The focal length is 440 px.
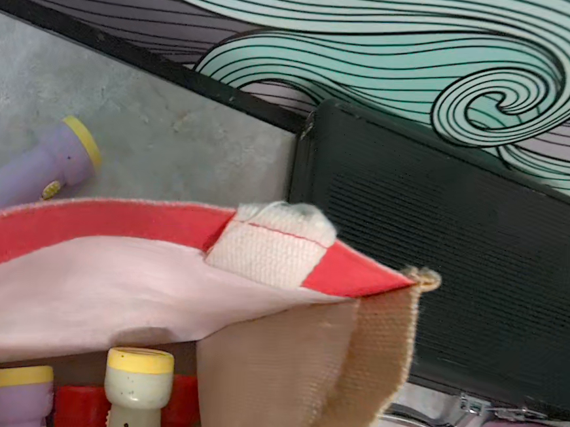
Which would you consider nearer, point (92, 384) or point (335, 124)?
point (92, 384)

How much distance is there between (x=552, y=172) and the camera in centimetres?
56.9

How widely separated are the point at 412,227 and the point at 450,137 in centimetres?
14.6

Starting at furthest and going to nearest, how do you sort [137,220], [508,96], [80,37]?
1. [508,96]
2. [80,37]
3. [137,220]

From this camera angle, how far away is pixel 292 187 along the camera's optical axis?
1.417 ft

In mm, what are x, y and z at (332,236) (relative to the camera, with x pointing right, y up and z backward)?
(15, -8, -163)

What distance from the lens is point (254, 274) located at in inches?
6.85

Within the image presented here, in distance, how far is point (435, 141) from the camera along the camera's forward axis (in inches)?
18.43

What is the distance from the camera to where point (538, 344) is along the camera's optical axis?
1.471 feet

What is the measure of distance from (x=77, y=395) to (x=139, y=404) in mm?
47

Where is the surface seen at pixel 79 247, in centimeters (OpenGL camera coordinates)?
(-7.5, -1.1, -14.9)

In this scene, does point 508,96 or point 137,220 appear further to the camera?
point 508,96

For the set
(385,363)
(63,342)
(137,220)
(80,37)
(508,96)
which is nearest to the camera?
(137,220)

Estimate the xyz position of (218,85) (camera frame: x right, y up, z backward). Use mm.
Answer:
(-75, 125, -481)

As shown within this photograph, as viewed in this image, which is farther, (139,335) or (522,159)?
(522,159)

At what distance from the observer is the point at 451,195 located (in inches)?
18.10

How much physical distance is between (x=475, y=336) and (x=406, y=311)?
0.281m

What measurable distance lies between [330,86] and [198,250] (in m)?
0.354

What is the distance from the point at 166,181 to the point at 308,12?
0.185 metres

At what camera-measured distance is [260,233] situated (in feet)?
0.517

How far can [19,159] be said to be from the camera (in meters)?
0.306

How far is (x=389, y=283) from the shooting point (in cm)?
17.7

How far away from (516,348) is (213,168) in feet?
1.009
